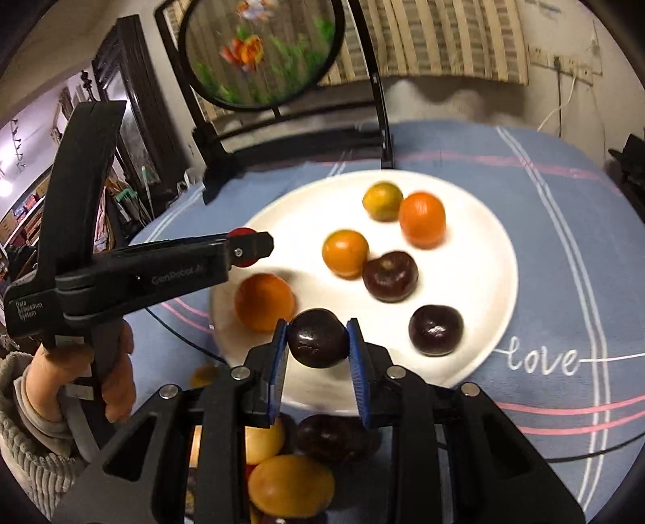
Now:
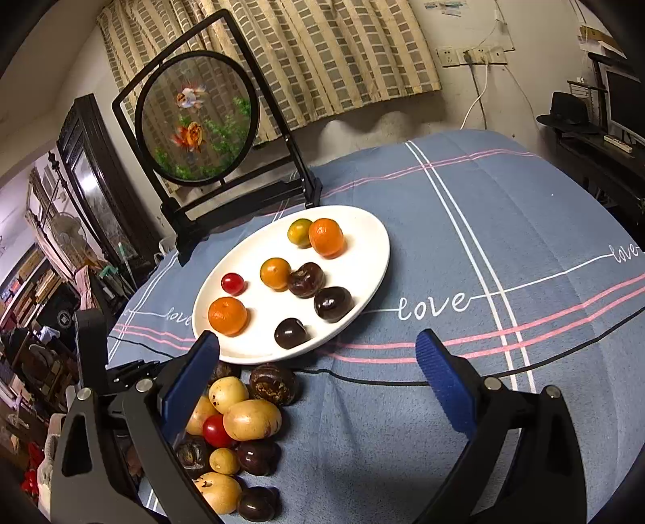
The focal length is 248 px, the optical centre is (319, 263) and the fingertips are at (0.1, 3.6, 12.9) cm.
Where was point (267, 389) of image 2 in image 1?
[325, 451]
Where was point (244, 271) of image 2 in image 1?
[289, 231]
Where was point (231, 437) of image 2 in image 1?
[261, 506]
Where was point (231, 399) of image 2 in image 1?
[263, 453]
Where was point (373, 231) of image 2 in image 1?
[483, 227]
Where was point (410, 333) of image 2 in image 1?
[521, 392]
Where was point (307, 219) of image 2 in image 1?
[394, 186]
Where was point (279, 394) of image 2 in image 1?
[342, 459]
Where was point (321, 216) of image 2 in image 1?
[417, 187]
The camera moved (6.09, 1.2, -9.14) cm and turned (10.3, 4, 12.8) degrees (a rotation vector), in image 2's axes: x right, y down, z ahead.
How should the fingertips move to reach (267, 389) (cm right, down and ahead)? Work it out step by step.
Same point in image 1: (325, 451)
Lens distortion: too large to triangulate
Estimated depth ≈ 17.2 cm
Right of the camera ≈ -4.0 cm
Down from the camera ≈ 9.8 cm
From the fingertips = (right, down, depth) − fingertips = (-4.0, 9.8, 17.2) − (0.1, 3.6, 12.9) = (-4.1, 6.2, 4.3) cm
If I closed now, would that point be between the fingertips? no
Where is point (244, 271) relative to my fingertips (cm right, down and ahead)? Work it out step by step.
Same point in image 1: (289, 231)
Lens distortion: too large to triangulate
Estimated depth ≈ 36.1 cm
Right of the camera ≈ -11.3 cm
Down from the camera ≈ 1.2 cm
From the fingertips = (right, down, depth) − fingertips = (-11.3, 1.2, 36.1) − (0.1, 3.6, 12.9) = (-11.4, -2.4, 23.2) cm
If I closed now, would that point be between the fingertips? no
